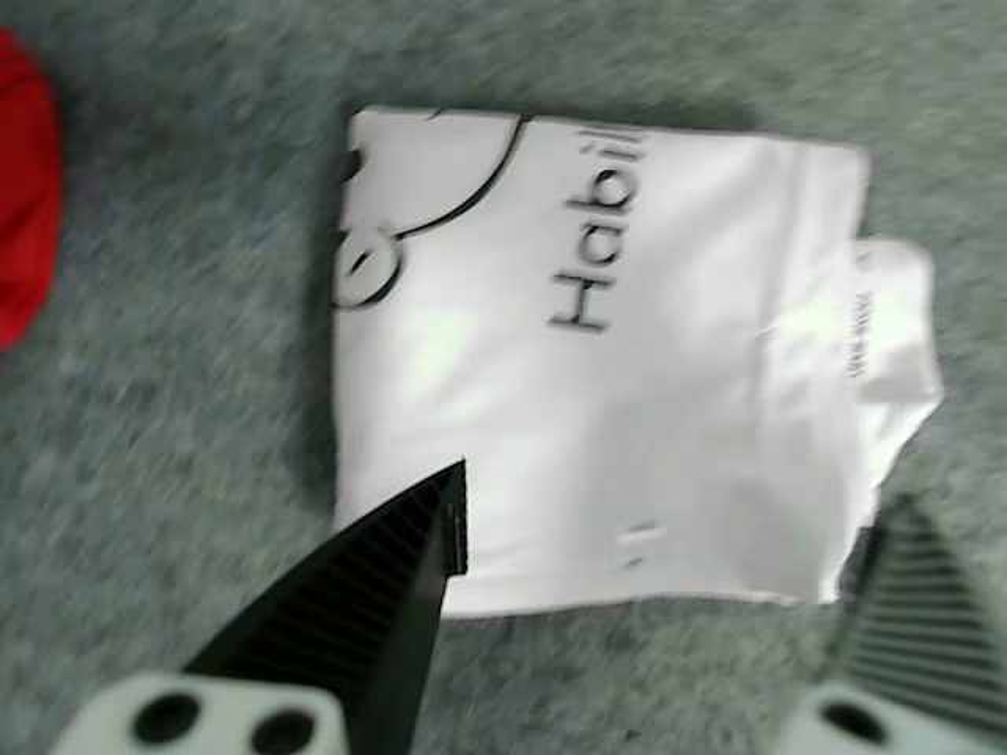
distance from the shirt at pixel [630, 346] to the red cloth at pixel [24, 187] = 0.18 m
